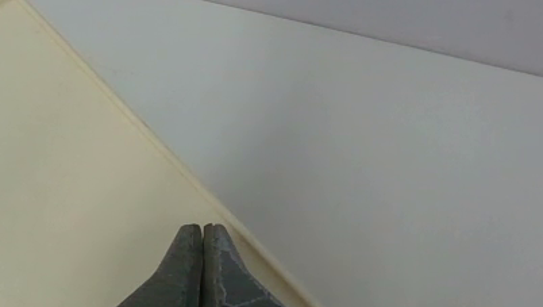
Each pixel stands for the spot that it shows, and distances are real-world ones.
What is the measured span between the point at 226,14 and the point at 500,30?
0.698ft

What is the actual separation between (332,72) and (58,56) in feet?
1.019

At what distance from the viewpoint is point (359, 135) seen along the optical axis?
1.448ft

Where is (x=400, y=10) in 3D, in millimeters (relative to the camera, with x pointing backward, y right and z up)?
(-454, 95, 107)

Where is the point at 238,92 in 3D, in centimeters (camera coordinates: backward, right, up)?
(-46.0, -2.7, 4.7)

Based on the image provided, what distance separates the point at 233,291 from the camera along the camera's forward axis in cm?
9.8

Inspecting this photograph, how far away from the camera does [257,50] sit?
48.0 cm

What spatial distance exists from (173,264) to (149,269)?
43mm

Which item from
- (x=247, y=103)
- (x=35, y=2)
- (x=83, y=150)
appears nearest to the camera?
(x=83, y=150)

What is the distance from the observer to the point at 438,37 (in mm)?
465

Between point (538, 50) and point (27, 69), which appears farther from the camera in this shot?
point (538, 50)

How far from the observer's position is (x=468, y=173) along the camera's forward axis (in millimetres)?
427

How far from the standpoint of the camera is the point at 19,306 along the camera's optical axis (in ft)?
0.481

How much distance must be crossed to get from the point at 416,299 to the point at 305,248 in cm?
7.7

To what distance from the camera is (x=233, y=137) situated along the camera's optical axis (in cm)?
44.0

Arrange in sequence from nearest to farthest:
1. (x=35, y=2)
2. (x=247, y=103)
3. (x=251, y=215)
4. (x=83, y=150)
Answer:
1. (x=83, y=150)
2. (x=251, y=215)
3. (x=247, y=103)
4. (x=35, y=2)

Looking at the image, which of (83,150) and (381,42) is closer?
(83,150)

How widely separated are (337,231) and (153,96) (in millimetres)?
178

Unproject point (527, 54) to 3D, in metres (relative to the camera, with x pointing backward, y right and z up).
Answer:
(-0.455, 0.187, 0.072)

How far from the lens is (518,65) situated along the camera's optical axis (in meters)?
0.466

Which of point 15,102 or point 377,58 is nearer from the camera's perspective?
point 15,102

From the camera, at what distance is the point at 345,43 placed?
0.482 m

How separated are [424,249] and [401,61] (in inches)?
6.10
